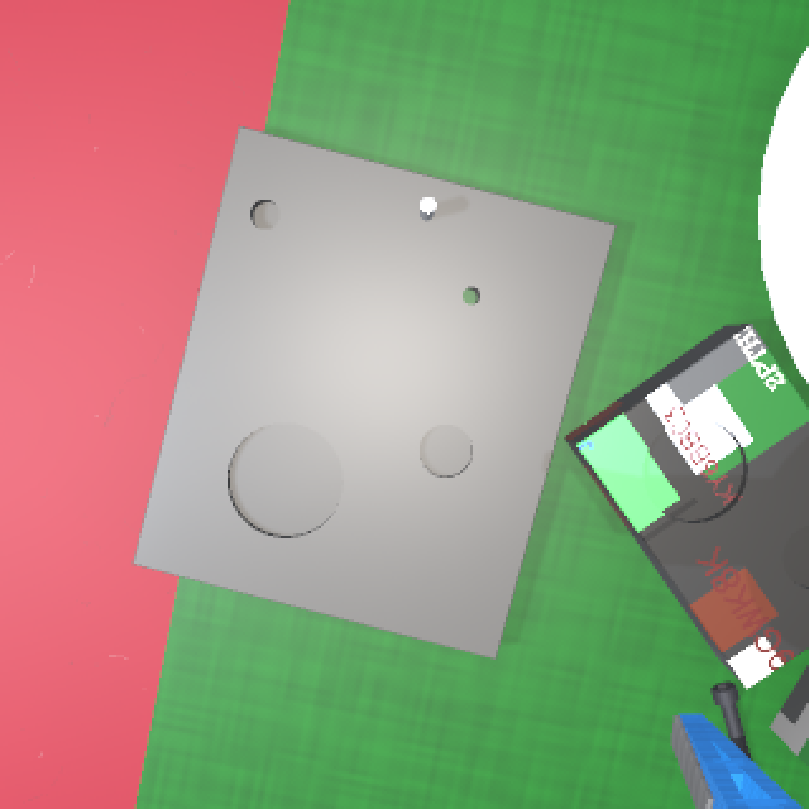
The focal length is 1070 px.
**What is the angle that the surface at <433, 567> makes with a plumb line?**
90 degrees

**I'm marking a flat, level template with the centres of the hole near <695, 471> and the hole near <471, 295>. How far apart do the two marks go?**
4 inches

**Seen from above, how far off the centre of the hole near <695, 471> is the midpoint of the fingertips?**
5 inches

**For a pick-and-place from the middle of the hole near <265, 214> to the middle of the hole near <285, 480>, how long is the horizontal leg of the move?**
4 inches

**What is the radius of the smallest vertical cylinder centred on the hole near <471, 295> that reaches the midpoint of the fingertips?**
3 inches

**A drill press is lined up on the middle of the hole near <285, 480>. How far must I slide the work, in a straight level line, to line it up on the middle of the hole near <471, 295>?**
4 inches

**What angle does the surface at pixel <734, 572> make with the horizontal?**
0 degrees

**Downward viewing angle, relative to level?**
87 degrees

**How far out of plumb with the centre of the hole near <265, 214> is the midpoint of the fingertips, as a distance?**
4 inches

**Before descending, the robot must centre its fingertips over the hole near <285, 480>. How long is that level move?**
1 inch

